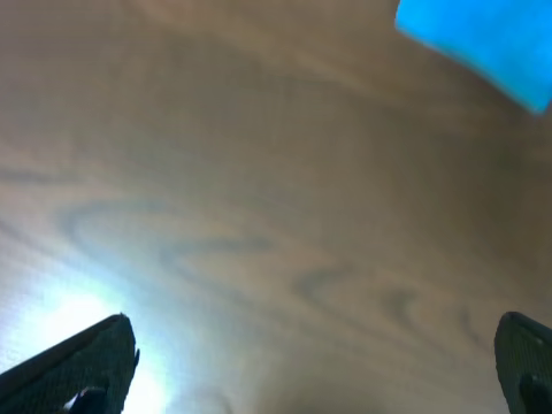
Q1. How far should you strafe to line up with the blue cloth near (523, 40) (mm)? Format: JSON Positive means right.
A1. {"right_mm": 214}

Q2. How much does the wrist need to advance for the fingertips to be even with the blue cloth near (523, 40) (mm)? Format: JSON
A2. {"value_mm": 339}

